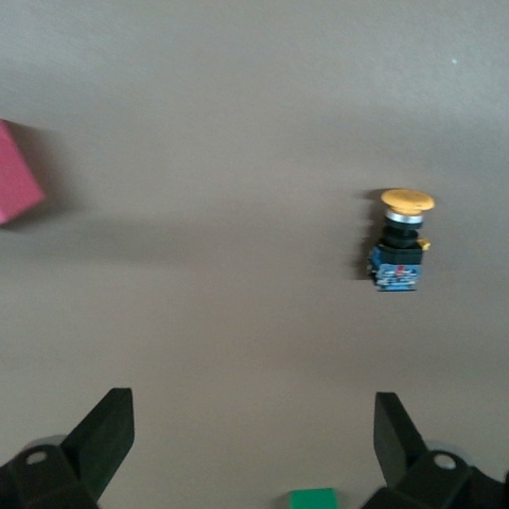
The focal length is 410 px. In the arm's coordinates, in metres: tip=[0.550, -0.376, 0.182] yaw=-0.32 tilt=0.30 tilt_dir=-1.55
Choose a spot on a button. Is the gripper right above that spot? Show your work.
Button: at (401, 241)
Where the gripper would land: (243, 254)
Offset right in the image ≈ 0.121 m
Offset up in the image ≈ 0.015 m
Image right, in the arm's axes = (cos(yaw), sin(yaw)) = (cos(-0.32), sin(-0.32)) = (0.949, -0.315)
Image up, in the arm's axes = (-sin(yaw), cos(yaw)) = (0.315, 0.949)
Move = offset right × image right + offset up × image up = 0.121 × (0.949, -0.315) + 0.015 × (0.315, 0.949) = (0.120, -0.024) m
New position = tip + move = (0.550, -0.376) + (0.120, -0.024) = (0.670, -0.400) m
Distance to move = √(0.120² + (-0.024)²) = 0.122 m
Lined up (within 0.02 m)? 0.122 ≥ 0.02, so no
